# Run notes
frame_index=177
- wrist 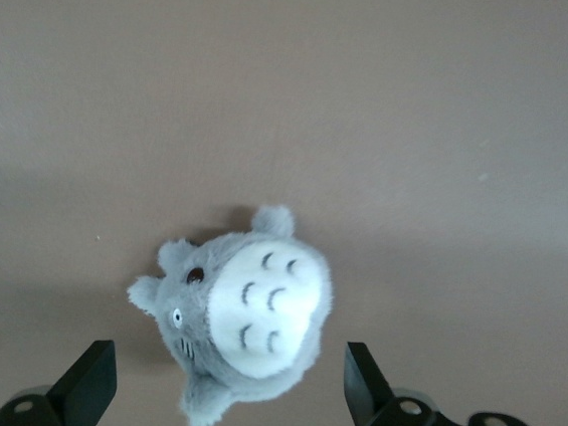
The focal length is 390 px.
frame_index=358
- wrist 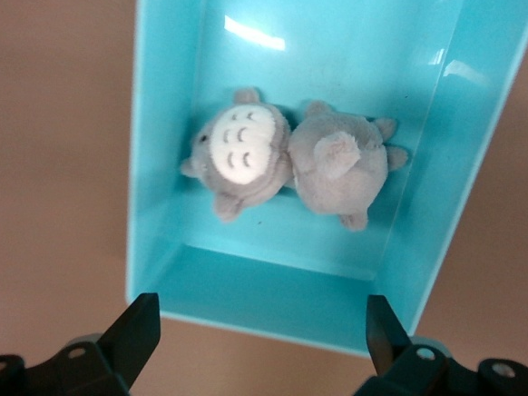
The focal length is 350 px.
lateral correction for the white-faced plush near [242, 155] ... Left
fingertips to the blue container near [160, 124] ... 18.4 cm
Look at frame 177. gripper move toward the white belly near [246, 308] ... Right by 0.7 cm, up by 2.0 cm and forward by 1.2 cm
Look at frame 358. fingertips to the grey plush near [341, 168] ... Right by 5.0 cm, up by 6.4 cm and forward by 9.3 cm
